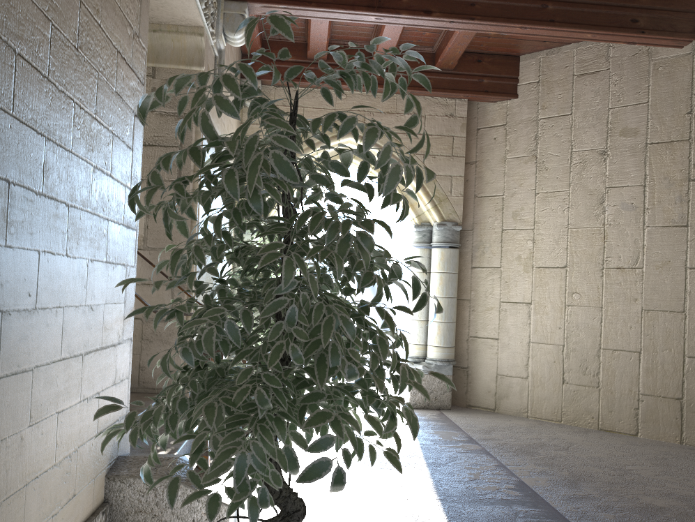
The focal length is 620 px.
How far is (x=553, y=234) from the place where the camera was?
18.1ft

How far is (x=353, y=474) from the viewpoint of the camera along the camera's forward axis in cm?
349

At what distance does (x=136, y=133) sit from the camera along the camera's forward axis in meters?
2.26

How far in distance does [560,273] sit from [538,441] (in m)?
1.56

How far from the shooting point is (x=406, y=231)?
25.3ft

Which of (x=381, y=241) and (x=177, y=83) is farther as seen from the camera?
(x=381, y=241)

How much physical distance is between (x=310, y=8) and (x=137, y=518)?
133 inches

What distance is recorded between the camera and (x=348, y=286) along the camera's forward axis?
1714 millimetres

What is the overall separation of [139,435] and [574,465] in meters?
3.35

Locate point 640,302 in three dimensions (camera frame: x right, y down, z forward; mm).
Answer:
(2373, 336, 4989)

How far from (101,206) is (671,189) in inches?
177

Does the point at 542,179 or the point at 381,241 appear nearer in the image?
the point at 542,179

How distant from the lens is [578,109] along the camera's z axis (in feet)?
17.9

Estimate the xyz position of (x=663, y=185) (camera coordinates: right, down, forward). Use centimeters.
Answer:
(252, -60, 496)

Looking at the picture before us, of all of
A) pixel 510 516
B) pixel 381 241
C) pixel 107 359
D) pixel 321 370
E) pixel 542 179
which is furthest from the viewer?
pixel 381 241

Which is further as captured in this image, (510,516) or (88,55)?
(510,516)

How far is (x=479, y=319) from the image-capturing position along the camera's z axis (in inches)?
232

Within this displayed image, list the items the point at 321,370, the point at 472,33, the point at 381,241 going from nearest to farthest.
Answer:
the point at 321,370
the point at 472,33
the point at 381,241

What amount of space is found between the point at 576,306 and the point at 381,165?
4535mm

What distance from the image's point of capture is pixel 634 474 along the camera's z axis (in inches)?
149

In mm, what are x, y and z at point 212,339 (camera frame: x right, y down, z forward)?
(-255, 149, 1163)

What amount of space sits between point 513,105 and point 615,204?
1.38m

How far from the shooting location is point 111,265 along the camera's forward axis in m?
2.02
